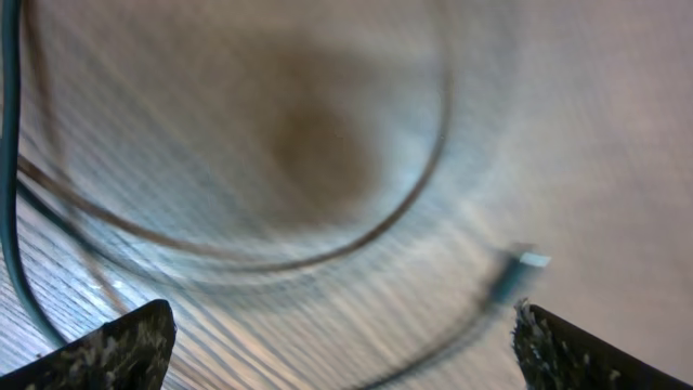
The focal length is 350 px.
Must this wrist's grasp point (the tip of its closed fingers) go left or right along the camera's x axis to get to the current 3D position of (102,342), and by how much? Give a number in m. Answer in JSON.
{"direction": "left", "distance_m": 0.048}

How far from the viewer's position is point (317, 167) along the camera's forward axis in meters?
0.153

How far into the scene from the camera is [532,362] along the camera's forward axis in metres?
0.086

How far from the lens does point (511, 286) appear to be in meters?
0.193

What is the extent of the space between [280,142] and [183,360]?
0.391 ft

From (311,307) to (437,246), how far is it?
7.0cm

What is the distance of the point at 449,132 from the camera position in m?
0.159

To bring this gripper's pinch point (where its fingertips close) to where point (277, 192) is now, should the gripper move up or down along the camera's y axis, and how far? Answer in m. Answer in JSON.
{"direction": "up", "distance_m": 0.035}

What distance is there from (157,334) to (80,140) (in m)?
0.091

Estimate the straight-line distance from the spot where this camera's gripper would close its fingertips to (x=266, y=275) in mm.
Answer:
80

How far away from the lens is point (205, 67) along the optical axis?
13.4 cm

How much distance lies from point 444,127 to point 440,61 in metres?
0.028

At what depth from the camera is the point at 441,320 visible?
19.2 centimetres

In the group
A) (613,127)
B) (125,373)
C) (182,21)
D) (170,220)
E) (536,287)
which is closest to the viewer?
(125,373)

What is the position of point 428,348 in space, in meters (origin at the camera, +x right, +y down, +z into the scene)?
(0.045, 0.086, 0.196)

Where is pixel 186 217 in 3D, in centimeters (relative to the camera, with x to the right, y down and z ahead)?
(-6.9, 0.9, 15.1)

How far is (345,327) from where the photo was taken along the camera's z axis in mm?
183

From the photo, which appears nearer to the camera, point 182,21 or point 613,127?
point 182,21

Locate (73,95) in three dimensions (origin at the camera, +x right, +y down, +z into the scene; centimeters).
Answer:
(-10.2, -3.7, 12.9)

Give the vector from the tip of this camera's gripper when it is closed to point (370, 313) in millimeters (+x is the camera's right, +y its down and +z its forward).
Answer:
(13, 27, 87)

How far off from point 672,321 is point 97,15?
347 millimetres

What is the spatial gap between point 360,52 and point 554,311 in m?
0.182

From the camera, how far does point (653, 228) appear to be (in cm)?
19.8

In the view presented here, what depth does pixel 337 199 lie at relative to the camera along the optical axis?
16.0 cm

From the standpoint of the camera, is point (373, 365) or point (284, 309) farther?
point (373, 365)

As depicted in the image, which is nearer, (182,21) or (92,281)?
(182,21)

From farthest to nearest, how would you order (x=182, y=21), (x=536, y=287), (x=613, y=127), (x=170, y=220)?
(x=536, y=287), (x=613, y=127), (x=170, y=220), (x=182, y=21)
